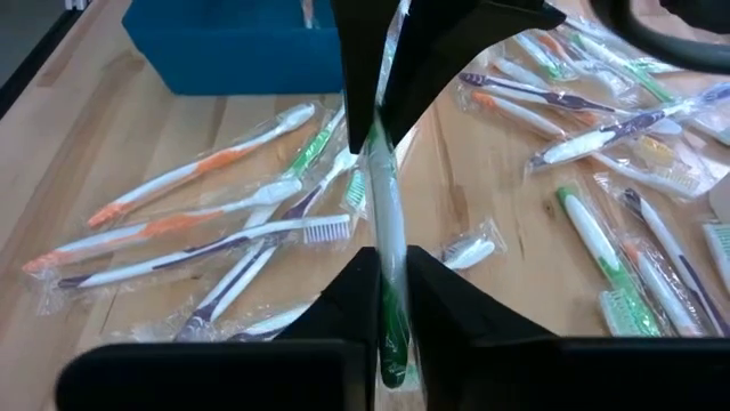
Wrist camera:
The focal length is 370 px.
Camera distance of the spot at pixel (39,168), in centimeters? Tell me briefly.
Somewhere near 28.4 cm.
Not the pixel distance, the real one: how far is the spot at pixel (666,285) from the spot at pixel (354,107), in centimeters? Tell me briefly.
It comes to 23.5 cm.
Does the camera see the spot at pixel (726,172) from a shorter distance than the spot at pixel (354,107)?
No
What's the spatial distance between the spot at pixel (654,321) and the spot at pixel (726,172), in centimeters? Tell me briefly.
Somewhere around 15.9 cm.
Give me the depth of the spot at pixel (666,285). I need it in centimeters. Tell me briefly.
Looks like 23.2 cm.
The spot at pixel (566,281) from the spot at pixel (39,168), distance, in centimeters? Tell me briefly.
Estimated: 39.1 cm.
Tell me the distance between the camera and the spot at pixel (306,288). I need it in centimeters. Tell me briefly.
Close to 23.2 cm.
